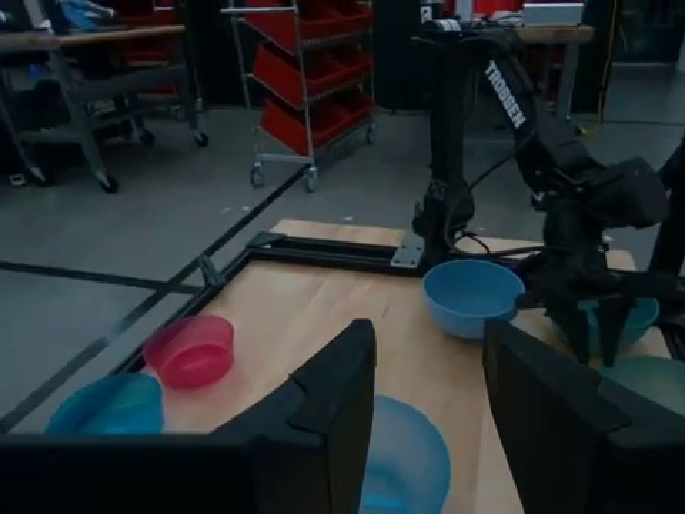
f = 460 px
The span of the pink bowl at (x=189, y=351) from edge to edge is 116 mm.
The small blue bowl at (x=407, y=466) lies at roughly 488 mm from the camera.
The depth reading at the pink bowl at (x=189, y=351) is 661 mm.
